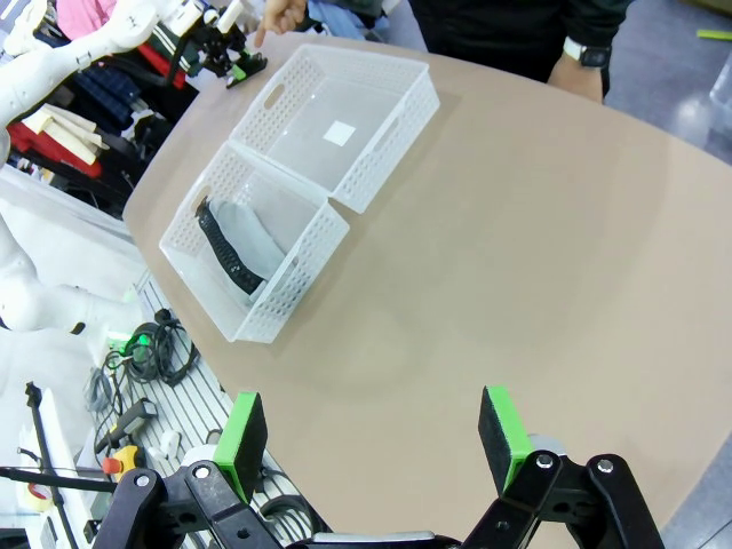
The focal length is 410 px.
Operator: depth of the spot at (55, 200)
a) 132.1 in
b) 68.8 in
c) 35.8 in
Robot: b) 68.8 in
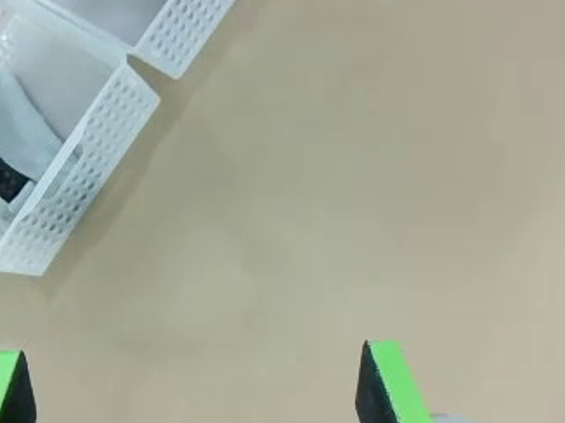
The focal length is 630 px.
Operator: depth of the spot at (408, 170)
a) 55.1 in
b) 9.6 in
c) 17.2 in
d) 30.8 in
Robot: c) 17.2 in
